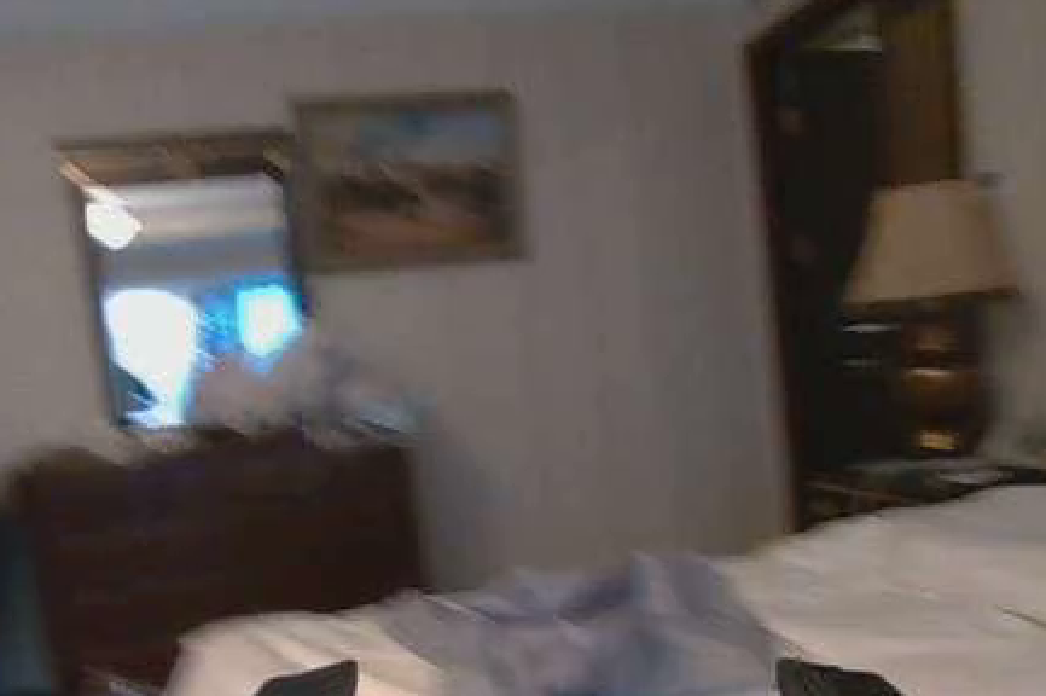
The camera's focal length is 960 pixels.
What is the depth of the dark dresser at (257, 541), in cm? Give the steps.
True span ≈ 114.0 cm
Edge pixels: (40, 591), (414, 506)
Span in pixels = √((414 - 40)² + (591 - 506)²) = 384 px
Distance from the camera = focal length × true span / span in pixels = 960 × 114.0 / 384 = 285.0 cm
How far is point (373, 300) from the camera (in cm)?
348.1
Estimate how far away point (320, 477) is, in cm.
297.1
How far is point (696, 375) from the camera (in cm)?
382.8
